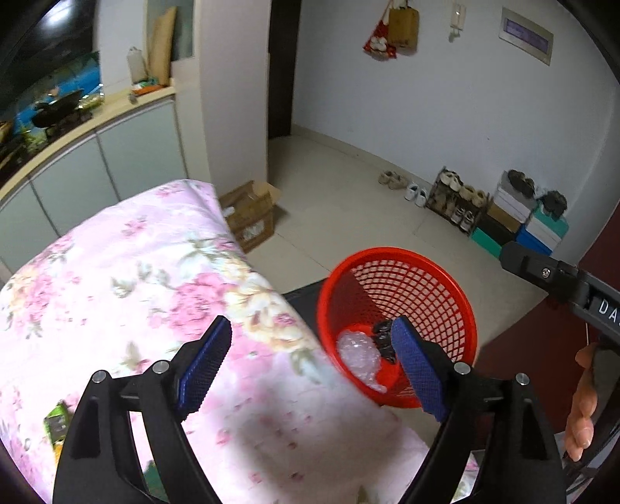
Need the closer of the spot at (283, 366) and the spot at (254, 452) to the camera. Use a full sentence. Of the spot at (283, 366) and the spot at (254, 452), the one in front from the camera's view is the spot at (254, 452).
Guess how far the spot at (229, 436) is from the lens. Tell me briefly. The spot at (229, 436) is at a depth of 0.143 m.
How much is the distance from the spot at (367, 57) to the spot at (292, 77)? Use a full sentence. distance from the spot at (367, 57) to the spot at (292, 77) is roughly 0.787 m
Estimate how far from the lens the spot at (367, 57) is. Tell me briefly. The camera depth at the spot at (367, 57) is 1.316 m.
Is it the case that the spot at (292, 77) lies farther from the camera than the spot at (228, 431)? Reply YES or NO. YES
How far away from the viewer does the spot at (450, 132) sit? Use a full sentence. The camera is separated from the spot at (450, 132) by 1.313 m.
